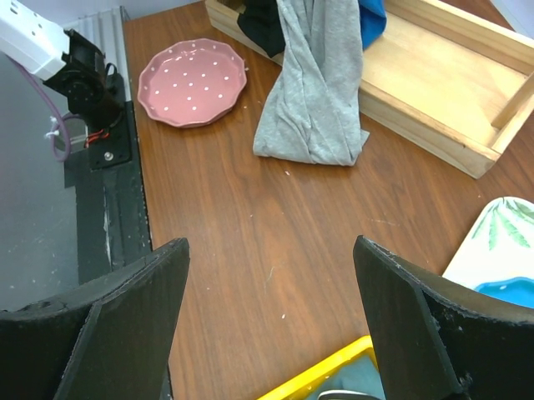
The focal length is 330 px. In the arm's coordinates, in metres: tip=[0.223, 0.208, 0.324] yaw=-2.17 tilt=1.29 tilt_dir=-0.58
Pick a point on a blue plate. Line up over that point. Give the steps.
Blue plate: at (516, 291)
Going straight down, the gripper lands at: (293, 313)
Error right in the picture ~ 0.276 m
Error up in the picture ~ 0.019 m
Picture right, in the arm's axes = (cos(yaw), sin(yaw)) = (cos(-2.17), sin(-2.17)) = (-0.564, -0.826)
Picture up, in the arm's axes = (-sin(yaw), cos(yaw)) = (0.826, -0.564)
Move = error right * picture right + error up * picture up = 0.276 * (-0.564, -0.826) + 0.019 * (0.826, -0.564) = (-0.140, -0.239) m
Target = tip + move = (0.223, 0.208) + (-0.140, -0.239) = (0.083, -0.031) m
Length of the move = sqrt((-0.140)**2 + (-0.239)**2) = 0.277 m
Lined up to begin with (within 0.02 m)? 0.277 >= 0.02, so no
